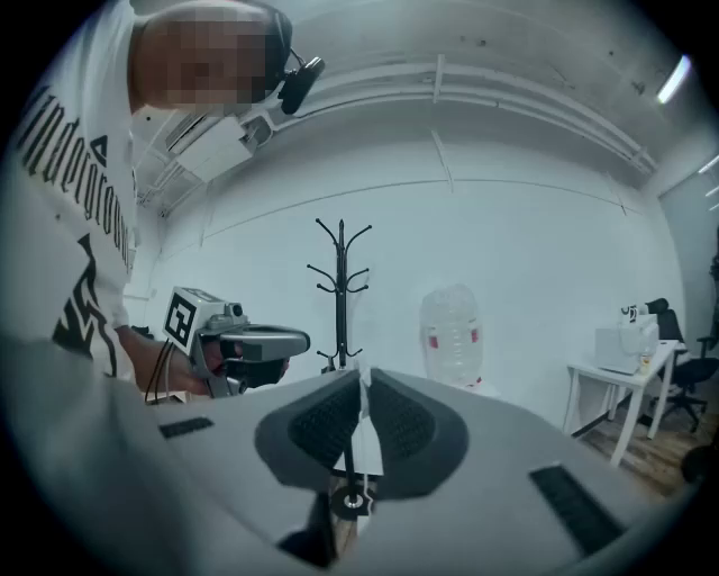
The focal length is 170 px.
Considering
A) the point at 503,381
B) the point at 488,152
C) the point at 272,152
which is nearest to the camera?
the point at 503,381

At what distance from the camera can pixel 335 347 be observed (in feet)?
3.342

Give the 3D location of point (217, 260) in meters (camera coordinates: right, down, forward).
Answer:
(-1.513, -0.271, 1.455)

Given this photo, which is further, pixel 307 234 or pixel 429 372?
pixel 307 234

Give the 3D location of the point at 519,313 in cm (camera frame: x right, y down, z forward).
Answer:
(94.1, 16.1, 79.3)

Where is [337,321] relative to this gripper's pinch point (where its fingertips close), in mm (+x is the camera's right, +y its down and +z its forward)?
(-111, 116, 701)

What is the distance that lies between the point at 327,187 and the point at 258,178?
3.178ft

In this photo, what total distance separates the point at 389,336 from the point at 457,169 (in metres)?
1.295

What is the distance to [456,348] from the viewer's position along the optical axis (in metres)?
0.660

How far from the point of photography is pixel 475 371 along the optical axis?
632 mm

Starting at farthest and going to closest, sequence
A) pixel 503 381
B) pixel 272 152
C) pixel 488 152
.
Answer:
pixel 272 152 → pixel 488 152 → pixel 503 381

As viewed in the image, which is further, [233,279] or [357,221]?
[233,279]

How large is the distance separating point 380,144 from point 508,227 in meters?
1.207

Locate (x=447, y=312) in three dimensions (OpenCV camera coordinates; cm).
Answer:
(36.7, 11.1, 67.7)

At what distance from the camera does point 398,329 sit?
0.956m

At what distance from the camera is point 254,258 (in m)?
1.306

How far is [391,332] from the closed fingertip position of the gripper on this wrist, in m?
0.899

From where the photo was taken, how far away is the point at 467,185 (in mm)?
987

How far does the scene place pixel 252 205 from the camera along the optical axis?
4.738ft

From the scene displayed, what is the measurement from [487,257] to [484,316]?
0.361 meters

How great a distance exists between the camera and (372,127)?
1.276m

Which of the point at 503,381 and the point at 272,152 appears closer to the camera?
the point at 503,381

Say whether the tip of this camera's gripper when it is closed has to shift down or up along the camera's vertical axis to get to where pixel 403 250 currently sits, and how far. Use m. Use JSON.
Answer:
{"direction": "up", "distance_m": 0.276}

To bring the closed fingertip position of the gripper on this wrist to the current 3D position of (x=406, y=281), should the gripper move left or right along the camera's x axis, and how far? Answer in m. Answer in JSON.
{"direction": "right", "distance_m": 0.270}

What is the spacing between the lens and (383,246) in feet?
3.464

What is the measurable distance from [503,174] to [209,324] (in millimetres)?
1737

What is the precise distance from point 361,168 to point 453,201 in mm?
758
